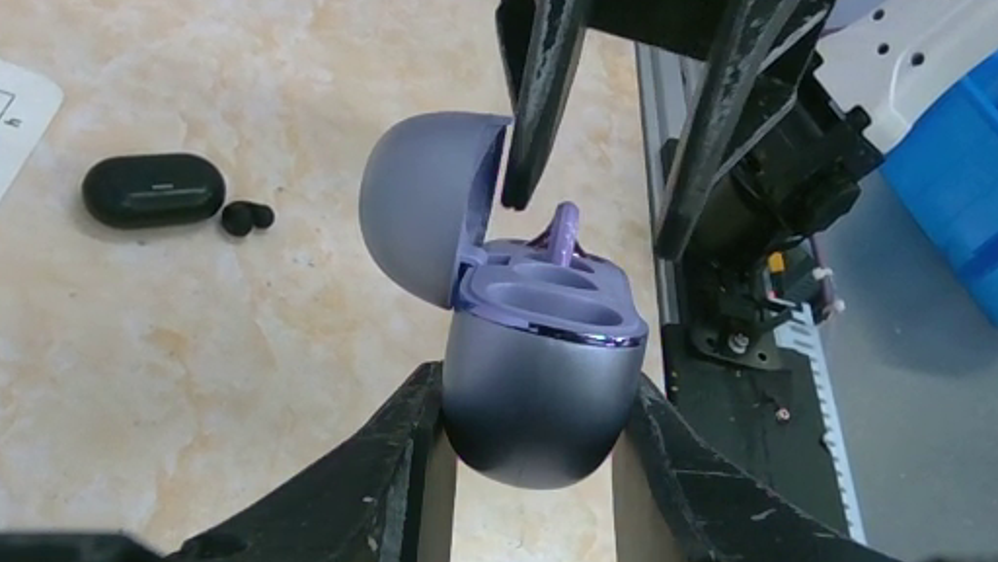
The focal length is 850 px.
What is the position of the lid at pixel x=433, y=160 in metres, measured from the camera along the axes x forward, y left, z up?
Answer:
(0.110, 0.013, 0.016)
